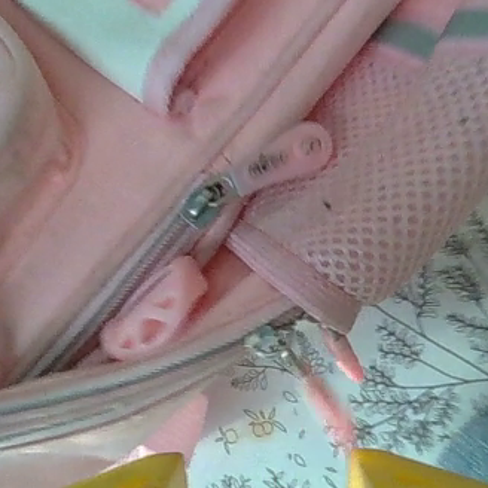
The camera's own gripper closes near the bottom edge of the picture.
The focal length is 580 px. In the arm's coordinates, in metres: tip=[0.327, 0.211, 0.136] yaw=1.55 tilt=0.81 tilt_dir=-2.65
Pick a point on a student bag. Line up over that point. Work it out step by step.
Student bag: at (226, 125)
Spot straight below the gripper: (429, 437)
Offset right in the picture: about -0.037 m
Offset up in the picture: about 0.093 m
Picture right, in the arm's axes = (cos(yaw), sin(yaw)) = (cos(1.55), sin(1.55)) = (0.021, 1.000)
Picture up, in the arm's axes = (-sin(yaw), cos(yaw)) = (-1.000, 0.021)
Move = offset right * picture right + offset up * picture up = -0.037 * (0.021, 1.000) + 0.093 * (-1.000, 0.021) = (-0.094, -0.035) m
Goal = tip + move = (0.327, 0.211) + (-0.094, -0.035) = (0.233, 0.176) m
Length of the move = sqrt((-0.094)^2 + (-0.035)^2) = 0.100 m
Lined up before the move (within 0.02 m)? 0.100 >= 0.02, so no
